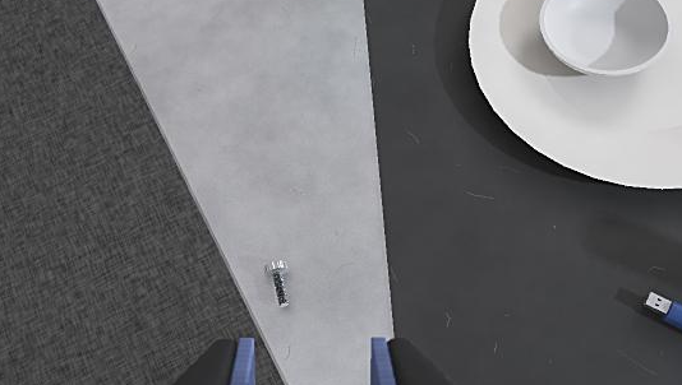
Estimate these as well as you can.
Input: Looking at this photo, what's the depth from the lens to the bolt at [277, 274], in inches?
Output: The camera is 16.9 inches from the bolt at [277, 274].
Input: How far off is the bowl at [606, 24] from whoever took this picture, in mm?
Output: Approximately 491 millimetres.
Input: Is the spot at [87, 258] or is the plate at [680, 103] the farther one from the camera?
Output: The spot at [87, 258] is deeper.
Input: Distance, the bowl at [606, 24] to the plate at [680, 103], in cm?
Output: Estimated: 7.3 centimetres.
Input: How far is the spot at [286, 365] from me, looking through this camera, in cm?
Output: 41.6 centimetres from the camera.
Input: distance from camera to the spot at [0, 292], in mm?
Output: The depth is 1159 millimetres.
